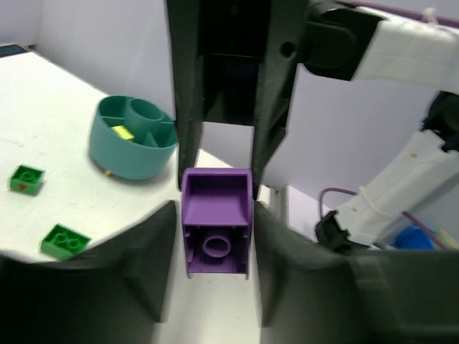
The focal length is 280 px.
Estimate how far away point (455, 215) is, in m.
0.749
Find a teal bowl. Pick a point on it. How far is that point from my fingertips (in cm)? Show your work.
Where the fingertips would meet: at (214, 206), depth ≈ 14.9 cm
Teal bowl: at (138, 158), depth ≈ 45.8 cm
Ahead = object depth - fingertip depth = 45.8 - 14.9 = 30.9 cm
Right of the fingertips ≈ -13.5 cm
Down from the fingertips ≈ -4.4 cm
Straight-line distance = sqrt(ahead^2 + right^2 + down^2) = sqrt(30.9^2 + (-13.5)^2 + (-4.4)^2) = 34.0 cm
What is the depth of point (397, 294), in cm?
3.1
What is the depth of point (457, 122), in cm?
34.5
